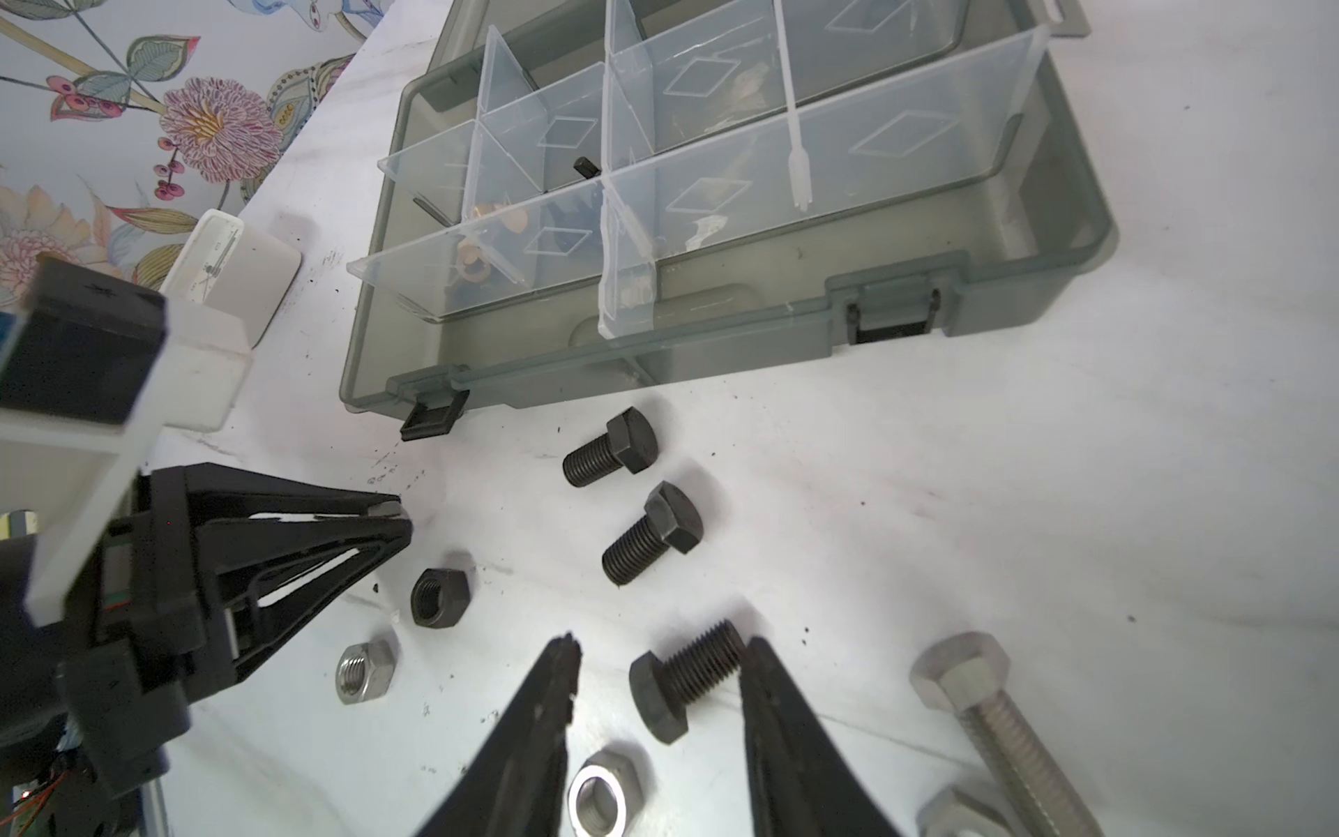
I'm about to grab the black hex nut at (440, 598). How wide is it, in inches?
1.1 inches
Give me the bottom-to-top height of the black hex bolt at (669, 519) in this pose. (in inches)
0.9 inches
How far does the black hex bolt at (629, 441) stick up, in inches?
0.9 inches
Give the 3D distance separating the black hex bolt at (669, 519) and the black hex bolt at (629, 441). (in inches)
1.3 inches
